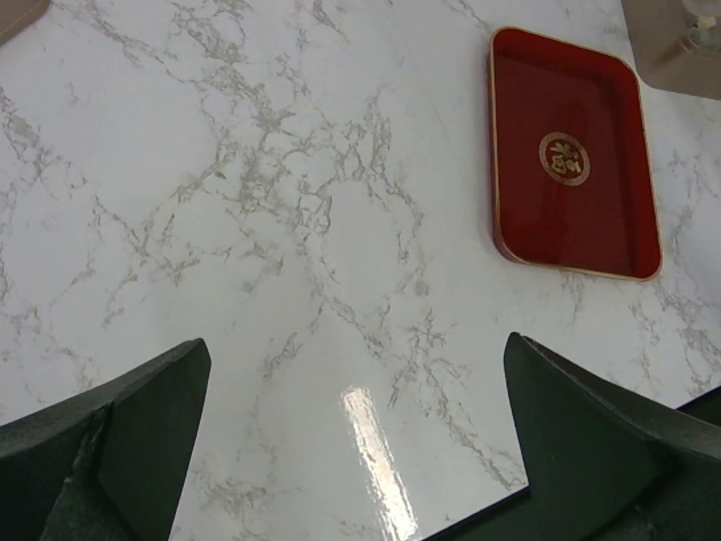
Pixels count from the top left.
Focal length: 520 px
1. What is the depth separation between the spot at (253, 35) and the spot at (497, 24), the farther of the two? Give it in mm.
~86 mm
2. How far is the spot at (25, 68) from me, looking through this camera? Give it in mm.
~375 mm
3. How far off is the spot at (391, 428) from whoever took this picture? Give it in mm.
~372 mm
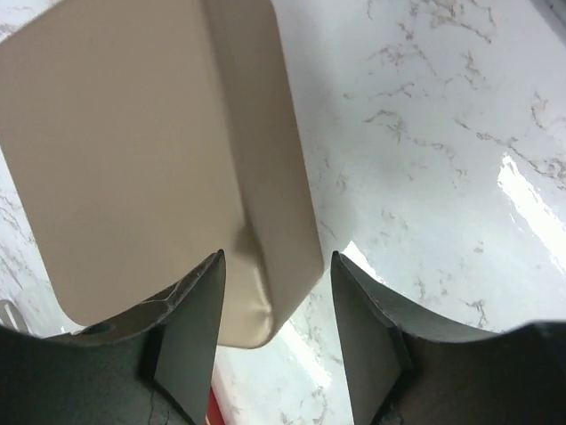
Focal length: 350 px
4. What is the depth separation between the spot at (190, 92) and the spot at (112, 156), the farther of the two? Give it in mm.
~31 mm
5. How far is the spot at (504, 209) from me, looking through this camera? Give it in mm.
~162 mm
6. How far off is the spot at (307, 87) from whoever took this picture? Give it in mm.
~188 mm
